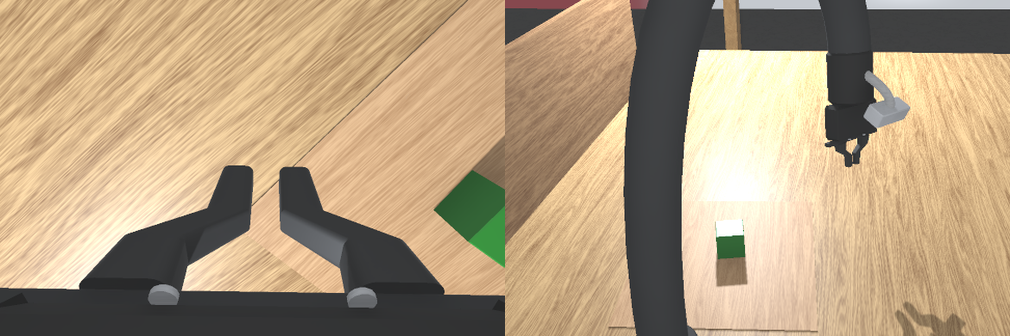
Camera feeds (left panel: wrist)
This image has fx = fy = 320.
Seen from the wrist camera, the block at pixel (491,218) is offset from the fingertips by 15.4 centimetres to the right.
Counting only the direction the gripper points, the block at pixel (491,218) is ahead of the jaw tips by 8.2 centimetres.
